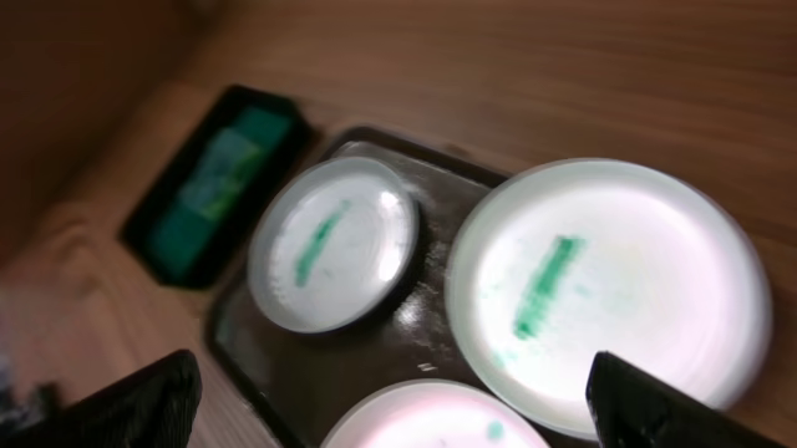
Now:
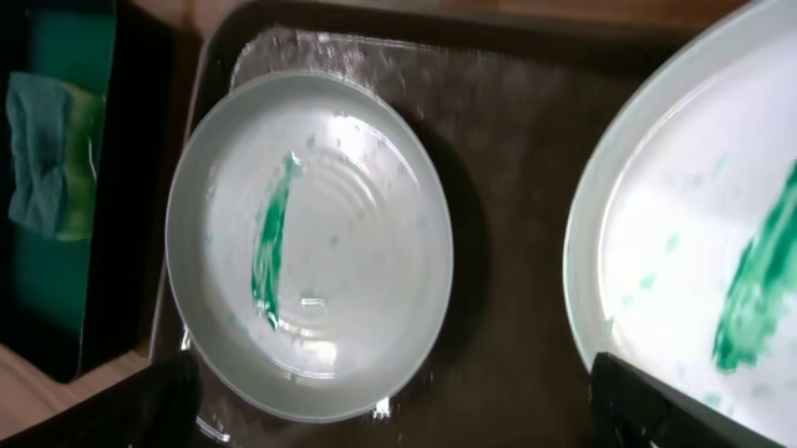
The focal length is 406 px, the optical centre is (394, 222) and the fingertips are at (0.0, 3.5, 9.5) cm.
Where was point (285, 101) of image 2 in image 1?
[357, 172]
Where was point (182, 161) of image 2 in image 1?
[293, 187]
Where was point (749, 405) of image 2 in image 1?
[531, 359]
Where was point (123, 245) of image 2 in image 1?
[236, 224]
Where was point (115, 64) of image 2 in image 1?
[283, 135]
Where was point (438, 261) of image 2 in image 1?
[399, 263]
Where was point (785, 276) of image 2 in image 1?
[547, 290]
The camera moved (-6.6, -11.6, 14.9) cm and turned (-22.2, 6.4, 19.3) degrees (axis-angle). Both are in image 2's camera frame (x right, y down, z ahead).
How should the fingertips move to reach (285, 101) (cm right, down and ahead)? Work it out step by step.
Match in image 1: (357, 172)
Lens distortion: small
With the camera's turn undone = (357, 172) rotated by (22.2, -6.4, -19.3) degrees = (257, 22)
Disparity in y = 22 - 101 = -79 px
Pixels from centre = 22 - 222 = -200 px
Depth = (focal length * move down - pixels from centre * move ahead) / disparity = (406 * (-11.6) - (-200) * 14.9) / (-79) = (-4709.6 - (-2980)) / (-79) = -1729.6 / (-79) = 21.9 cm
Right of the camera = (x - centre x) * depth / focal length = (285 - 394) * 21.9 / 406 = -5.9 cm
Down from the camera = (y - centre y) * depth / focal length = (101 - 222) * 21.9 / 406 = -6.5 cm
Offset = (right, down, depth) - fingertips = (-5.9, -6.5, 21.9) - (0.0, 3.5, 9.5) = (-5.9, -10.0, 12.4) cm
Is that point where the fingertips would close? no
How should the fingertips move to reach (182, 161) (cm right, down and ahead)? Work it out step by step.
Match in image 1: (293, 187)
Lens distortion: small
With the camera's turn undone = (293, 187) rotated by (22.2, -6.4, -19.3) degrees = (195, 64)
Disparity in y = 64 - 161 = -97 px
Pixels from centre = 64 - 222 = -158 px
Depth = (focal length * move down - pixels from centre * move ahead) / disparity = (406 * (-11.6) - (-158) * 14.9) / (-97) = (-4709.6 - (-2354.2)) / (-97) = -2355.4 / (-97) = 24.3 cm
Right of the camera = (x - centre x) * depth / focal length = (182 - 394) * 24.3 / 406 = -12.7 cm
Down from the camera = (y - centre y) * depth / focal length = (161 - 222) * 24.3 / 406 = -3.7 cm
Offset = (right, down, depth) - fingertips = (-12.7, -3.7, 24.3) - (0.0, 3.5, 9.5) = (-12.7, -7.2, 14.8) cm
Is that point where the fingertips would close? no
